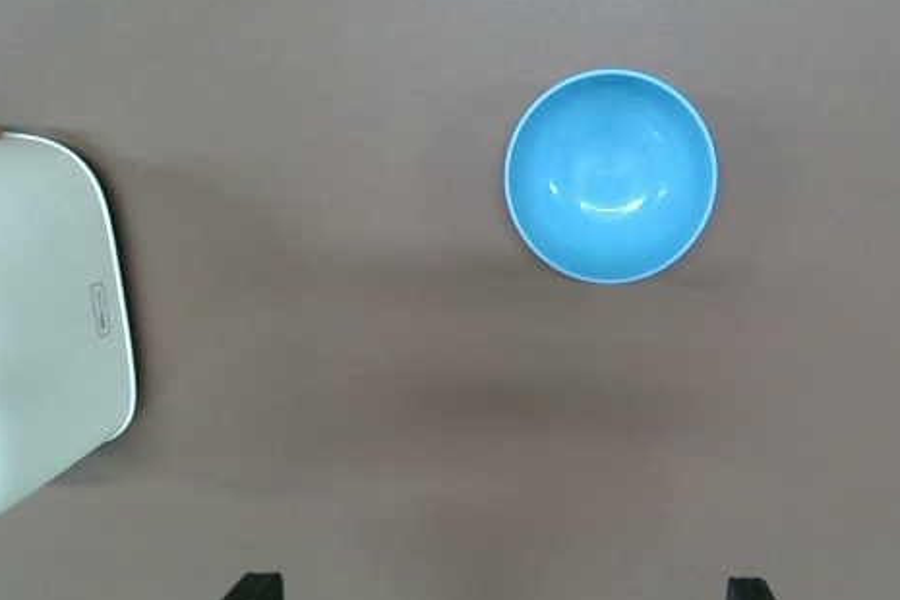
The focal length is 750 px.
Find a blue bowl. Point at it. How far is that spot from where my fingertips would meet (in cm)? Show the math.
Where the fingertips would meet: pixel (508, 594), depth: about 16.4 cm
Blue bowl: pixel (612, 161), depth: about 51.5 cm
Ahead = object depth - fingertip depth = 51.5 - 16.4 = 35.1 cm
Right of the fingertips: about 4.9 cm
Down from the fingertips: about -16.4 cm
Distance = sqrt(ahead^2 + right^2 + down^2) = sqrt(35.1^2 + 4.9^2 + (-16.4)^2) = 39.1 cm
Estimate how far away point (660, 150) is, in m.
0.506
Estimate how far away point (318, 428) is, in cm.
58.7
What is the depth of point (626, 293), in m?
0.551
